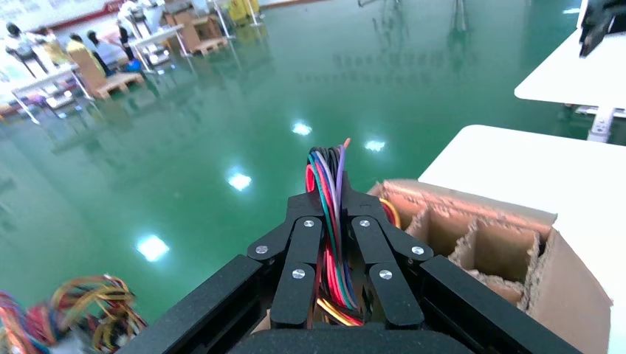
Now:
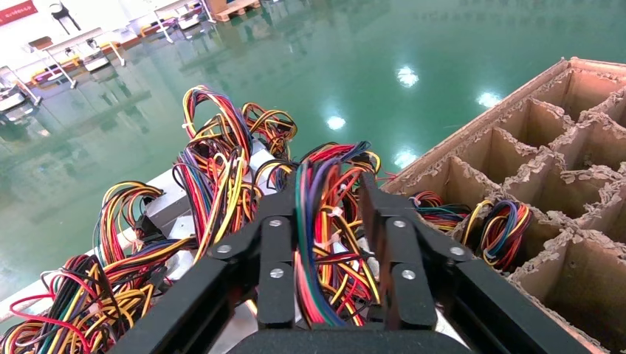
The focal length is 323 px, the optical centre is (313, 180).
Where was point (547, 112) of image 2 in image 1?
hidden
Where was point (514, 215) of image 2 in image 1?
out of view
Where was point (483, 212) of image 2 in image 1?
out of view
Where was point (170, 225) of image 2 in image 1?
out of view
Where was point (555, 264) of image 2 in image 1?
out of view
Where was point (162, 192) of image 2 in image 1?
out of view
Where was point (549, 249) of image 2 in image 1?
out of view
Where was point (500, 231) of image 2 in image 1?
out of view
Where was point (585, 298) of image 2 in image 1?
out of view
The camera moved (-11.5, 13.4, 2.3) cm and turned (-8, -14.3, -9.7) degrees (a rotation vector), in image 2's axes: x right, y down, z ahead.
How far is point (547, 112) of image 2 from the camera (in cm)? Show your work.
In image 1: hidden, so can't triangulate
Estimated depth ≈ 43.6 cm
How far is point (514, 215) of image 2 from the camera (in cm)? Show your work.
In image 1: out of view, so can't triangulate
Estimated depth ≈ 29.4 cm
